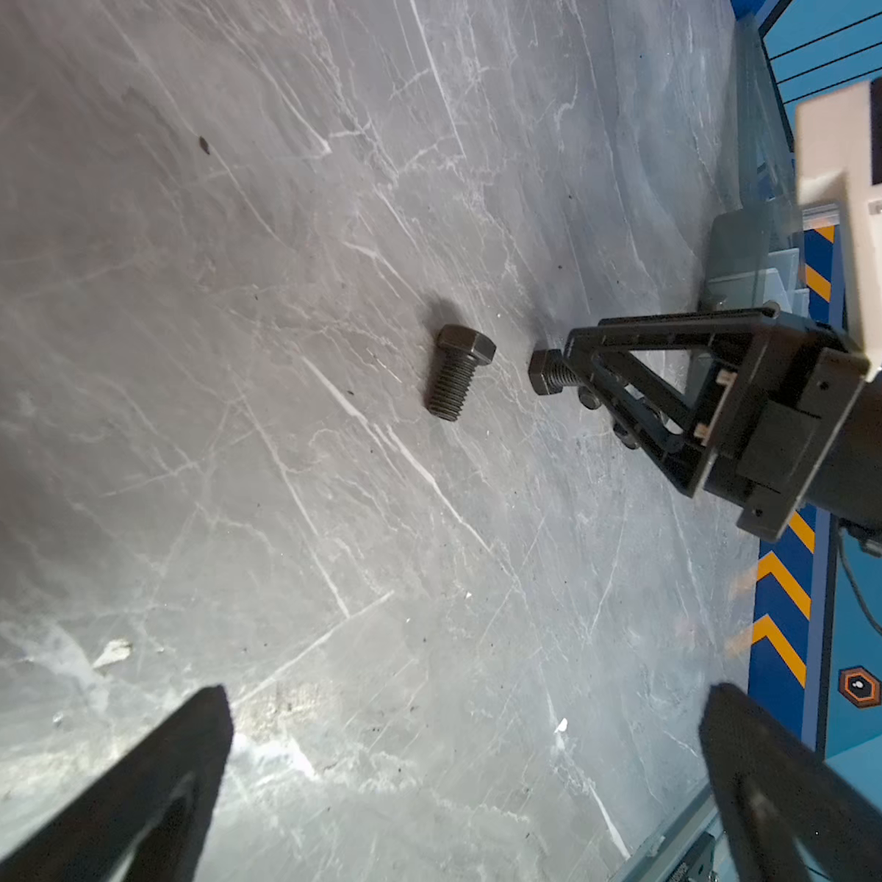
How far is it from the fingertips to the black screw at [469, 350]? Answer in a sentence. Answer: Measured from the fingertips, the black screw at [469, 350] is 12.6 centimetres away.
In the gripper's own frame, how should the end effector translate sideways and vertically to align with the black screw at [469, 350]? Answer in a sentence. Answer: The alignment correction needed for the black screw at [469, 350] in the gripper's own frame is 0.3 centimetres to the right and 2.8 centimetres up.
